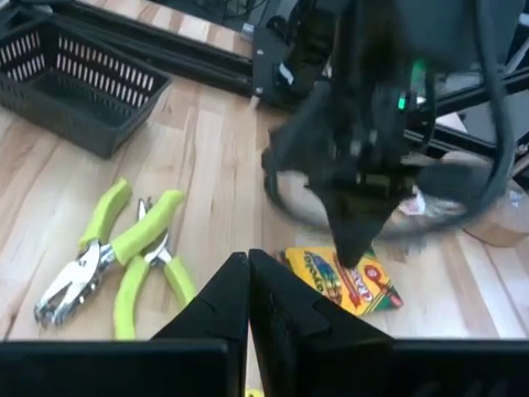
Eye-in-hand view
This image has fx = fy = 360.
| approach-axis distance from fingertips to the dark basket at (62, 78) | 328 millimeters. |
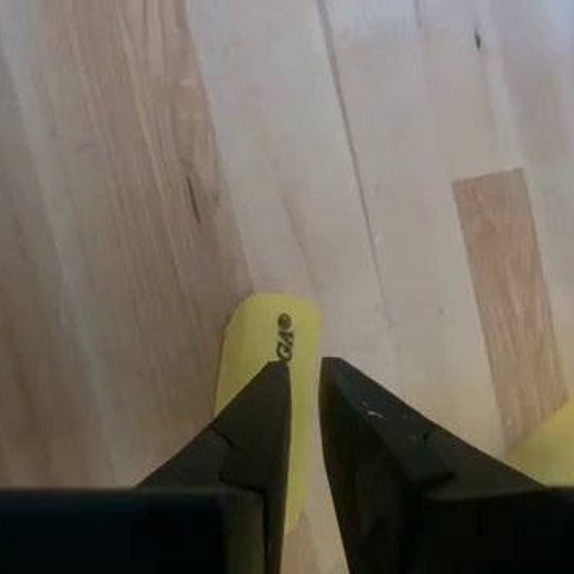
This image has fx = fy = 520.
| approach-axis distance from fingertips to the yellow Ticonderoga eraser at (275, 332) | 19 millimeters. |
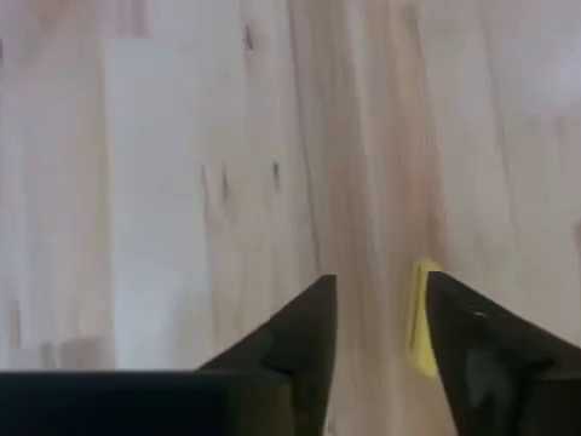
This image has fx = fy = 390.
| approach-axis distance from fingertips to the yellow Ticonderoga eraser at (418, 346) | 81 millimeters. |
